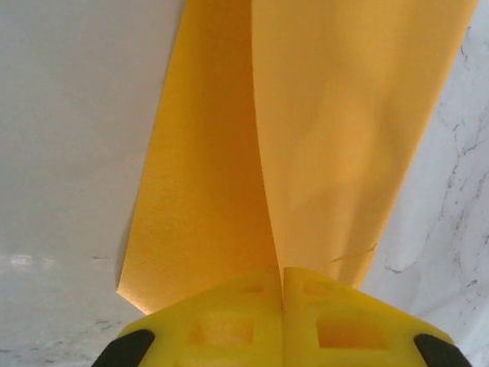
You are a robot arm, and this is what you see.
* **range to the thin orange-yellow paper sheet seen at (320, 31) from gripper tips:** 6 centimeters
